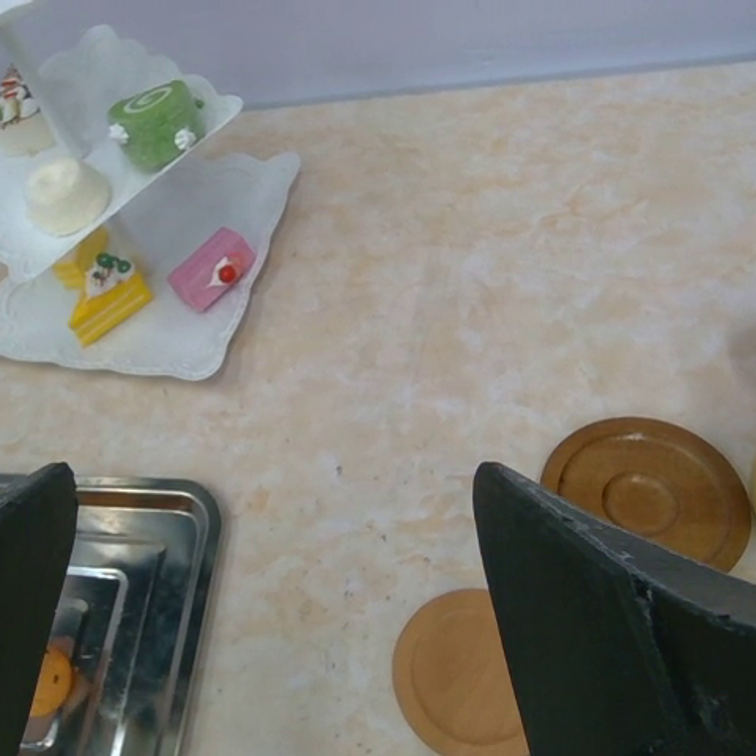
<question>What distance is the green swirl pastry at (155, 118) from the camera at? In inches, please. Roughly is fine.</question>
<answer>approx. 17 inches</answer>
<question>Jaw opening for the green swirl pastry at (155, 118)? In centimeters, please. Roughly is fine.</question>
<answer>approx. 6 centimeters</answer>
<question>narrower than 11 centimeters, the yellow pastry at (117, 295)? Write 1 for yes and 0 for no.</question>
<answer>1</answer>
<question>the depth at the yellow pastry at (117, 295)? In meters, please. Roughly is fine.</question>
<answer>approx. 0.56 meters</answer>
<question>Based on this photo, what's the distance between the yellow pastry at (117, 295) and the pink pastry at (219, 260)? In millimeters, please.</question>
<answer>approx. 91 millimeters</answer>
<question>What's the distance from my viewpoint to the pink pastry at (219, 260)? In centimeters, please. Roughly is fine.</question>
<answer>approx. 54 centimeters</answer>
